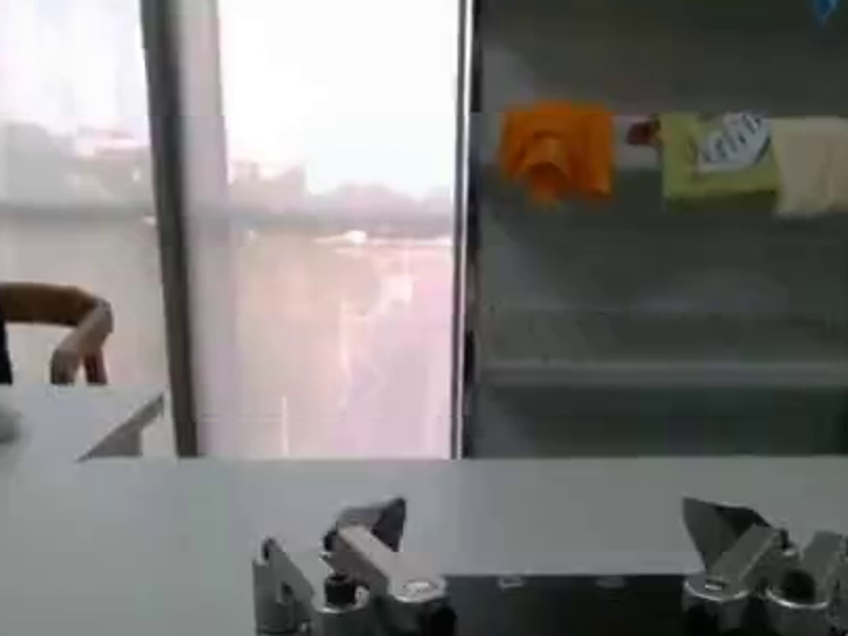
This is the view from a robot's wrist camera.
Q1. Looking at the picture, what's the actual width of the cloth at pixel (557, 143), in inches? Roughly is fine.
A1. about 7 inches

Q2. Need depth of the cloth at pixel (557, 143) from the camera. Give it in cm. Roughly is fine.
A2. about 108 centimetres

